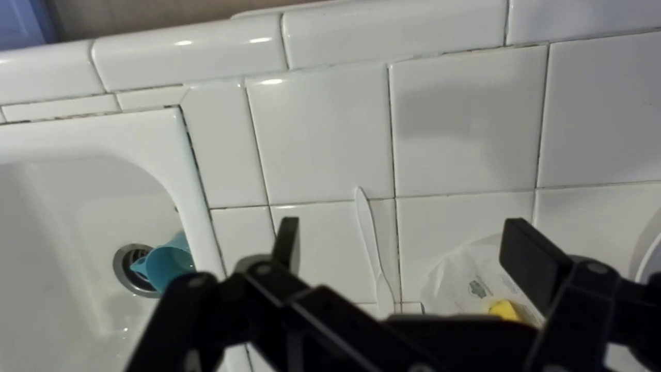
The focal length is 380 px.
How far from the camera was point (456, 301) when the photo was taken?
361 millimetres

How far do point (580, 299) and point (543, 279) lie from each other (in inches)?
1.52

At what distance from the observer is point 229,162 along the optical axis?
1.073ft

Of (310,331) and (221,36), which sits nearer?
(310,331)

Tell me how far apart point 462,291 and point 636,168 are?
0.561ft

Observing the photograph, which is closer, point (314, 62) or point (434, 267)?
point (314, 62)

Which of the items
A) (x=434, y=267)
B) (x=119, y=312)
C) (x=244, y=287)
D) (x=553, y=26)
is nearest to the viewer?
(x=244, y=287)

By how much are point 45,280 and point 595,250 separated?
76.2 centimetres

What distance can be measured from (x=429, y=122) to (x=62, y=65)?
0.982ft

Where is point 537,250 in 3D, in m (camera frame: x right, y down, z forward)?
(0.072, 0.022, 0.133)

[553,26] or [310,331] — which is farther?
[553,26]

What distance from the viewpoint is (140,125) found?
32.0 centimetres

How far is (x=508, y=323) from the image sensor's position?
0.312ft

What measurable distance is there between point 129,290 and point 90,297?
9.3 centimetres

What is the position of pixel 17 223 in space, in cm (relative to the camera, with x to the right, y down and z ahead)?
(-47.4, 5.7, 57.2)

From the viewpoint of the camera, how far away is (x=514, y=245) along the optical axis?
15.0 centimetres

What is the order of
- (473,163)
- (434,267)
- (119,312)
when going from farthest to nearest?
(119,312) → (434,267) → (473,163)

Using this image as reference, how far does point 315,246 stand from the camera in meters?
0.354

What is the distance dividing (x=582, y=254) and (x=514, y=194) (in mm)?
86

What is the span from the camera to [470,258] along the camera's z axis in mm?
341

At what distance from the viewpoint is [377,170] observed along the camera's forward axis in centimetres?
31.6

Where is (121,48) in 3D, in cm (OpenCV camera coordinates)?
(-16.6, -10.8, 29.8)

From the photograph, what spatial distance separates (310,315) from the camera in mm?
87
